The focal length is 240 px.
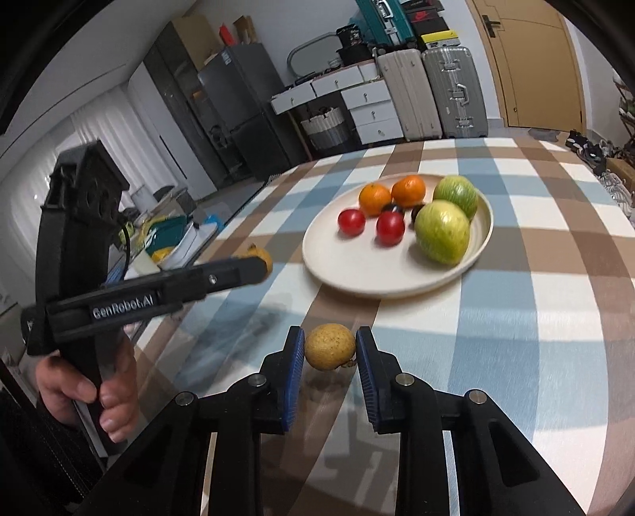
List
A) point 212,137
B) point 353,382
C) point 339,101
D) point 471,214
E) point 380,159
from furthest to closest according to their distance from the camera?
point 212,137, point 339,101, point 380,159, point 471,214, point 353,382

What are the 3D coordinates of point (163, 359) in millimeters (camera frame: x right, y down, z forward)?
(-223, 115, 259)

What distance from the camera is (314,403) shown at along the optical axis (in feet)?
0.516

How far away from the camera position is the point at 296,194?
1.498ft

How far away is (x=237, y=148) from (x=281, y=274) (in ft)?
9.590

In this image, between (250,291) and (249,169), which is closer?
(250,291)

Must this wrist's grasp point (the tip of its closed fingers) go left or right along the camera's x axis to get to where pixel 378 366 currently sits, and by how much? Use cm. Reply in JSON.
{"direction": "right", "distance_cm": 1.9}

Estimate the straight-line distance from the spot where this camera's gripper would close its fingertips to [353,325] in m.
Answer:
0.070

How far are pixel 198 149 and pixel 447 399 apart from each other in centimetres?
357.1

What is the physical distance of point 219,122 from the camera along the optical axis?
2277 mm

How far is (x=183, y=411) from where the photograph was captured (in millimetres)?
60

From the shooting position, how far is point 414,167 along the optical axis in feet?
1.171

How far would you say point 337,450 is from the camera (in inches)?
4.99

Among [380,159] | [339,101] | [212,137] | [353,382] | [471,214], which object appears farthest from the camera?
[212,137]

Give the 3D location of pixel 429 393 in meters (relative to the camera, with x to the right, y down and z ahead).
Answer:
(0.034, 0.040, 0.070)

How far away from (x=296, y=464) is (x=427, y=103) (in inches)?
86.54

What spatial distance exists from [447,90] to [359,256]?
78.16 inches

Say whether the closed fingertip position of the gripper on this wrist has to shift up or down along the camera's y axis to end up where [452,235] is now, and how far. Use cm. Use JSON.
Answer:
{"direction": "up", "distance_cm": 6.6}

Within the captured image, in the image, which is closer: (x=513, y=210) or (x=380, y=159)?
(x=513, y=210)

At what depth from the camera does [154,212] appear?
1143mm

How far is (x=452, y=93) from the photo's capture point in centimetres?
132.0

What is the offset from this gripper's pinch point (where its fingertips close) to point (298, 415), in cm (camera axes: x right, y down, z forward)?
(-2.3, 6.5, 2.4)

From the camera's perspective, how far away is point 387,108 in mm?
1649

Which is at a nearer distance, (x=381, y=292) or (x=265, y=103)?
(x=381, y=292)

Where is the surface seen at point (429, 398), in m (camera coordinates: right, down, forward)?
(0.033, 0.041, 0.068)

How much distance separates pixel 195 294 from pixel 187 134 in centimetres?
351.2

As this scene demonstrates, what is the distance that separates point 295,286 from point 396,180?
0.615ft
